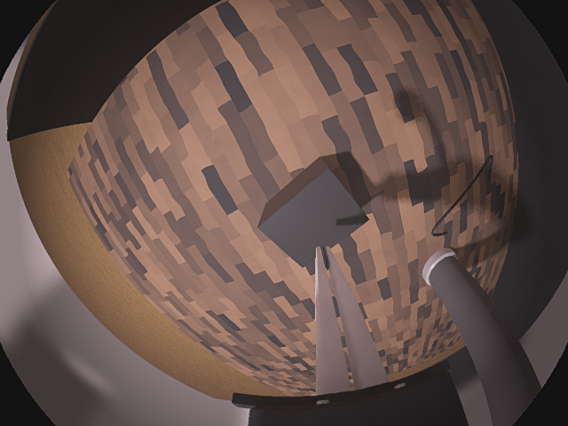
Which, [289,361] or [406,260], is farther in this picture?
[289,361]

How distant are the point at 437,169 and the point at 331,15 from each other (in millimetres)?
282

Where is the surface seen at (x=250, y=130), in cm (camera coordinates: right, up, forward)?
(-4.4, 10.9, 23.8)

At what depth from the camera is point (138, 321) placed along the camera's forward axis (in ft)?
5.559

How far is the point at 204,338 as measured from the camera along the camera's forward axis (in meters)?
0.466

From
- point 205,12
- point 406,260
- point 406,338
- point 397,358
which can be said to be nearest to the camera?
point 205,12

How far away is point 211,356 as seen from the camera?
1.819 m

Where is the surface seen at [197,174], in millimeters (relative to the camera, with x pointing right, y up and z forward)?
(-129, 57, 265)

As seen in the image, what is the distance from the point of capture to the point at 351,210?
199 millimetres

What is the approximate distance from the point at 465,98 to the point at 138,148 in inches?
22.01

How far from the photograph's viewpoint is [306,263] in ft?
0.753

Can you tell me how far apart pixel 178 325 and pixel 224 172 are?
488 mm

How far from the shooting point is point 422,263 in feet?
1.036

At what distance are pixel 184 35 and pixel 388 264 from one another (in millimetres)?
517

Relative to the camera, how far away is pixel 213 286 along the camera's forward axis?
358mm

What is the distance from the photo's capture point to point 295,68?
201 millimetres

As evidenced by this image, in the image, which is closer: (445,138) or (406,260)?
(445,138)
